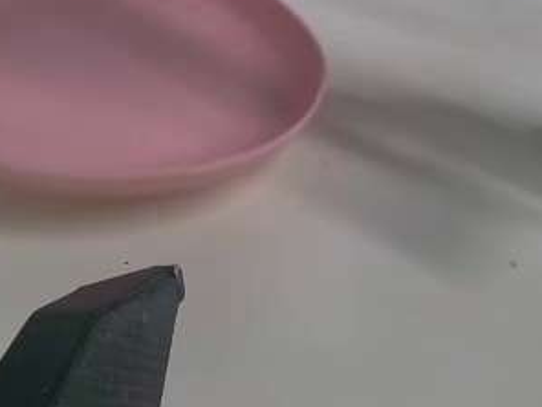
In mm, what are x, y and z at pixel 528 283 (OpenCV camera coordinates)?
(105, 33, 286)

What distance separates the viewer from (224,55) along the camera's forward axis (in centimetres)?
35.7

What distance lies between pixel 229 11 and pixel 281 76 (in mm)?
55

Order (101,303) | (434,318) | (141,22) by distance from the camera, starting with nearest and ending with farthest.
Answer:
(101,303)
(434,318)
(141,22)

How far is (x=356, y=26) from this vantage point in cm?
42.6

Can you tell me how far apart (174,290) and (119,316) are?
2.0 cm

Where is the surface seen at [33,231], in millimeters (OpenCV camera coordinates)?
(-81, 10, 262)

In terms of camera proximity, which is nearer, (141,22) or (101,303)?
(101,303)

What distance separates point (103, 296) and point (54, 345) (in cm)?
1.3

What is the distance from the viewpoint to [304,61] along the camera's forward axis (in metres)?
0.339

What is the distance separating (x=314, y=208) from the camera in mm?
299

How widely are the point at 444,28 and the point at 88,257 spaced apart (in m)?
0.286

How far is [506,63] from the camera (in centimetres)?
42.7

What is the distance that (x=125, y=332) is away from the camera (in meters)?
0.083

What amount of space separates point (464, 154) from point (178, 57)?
14.3cm

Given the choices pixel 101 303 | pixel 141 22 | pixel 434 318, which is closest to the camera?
pixel 101 303

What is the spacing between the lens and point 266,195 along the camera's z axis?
0.298 m

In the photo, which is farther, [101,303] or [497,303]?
[497,303]

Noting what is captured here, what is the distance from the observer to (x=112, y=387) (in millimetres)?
77

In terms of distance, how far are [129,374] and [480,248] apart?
23.9cm

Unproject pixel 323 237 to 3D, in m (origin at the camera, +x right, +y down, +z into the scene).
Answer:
(0.021, 0.014, 0.288)

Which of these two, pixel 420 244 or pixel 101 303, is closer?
pixel 101 303

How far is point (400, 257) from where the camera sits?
0.286 meters
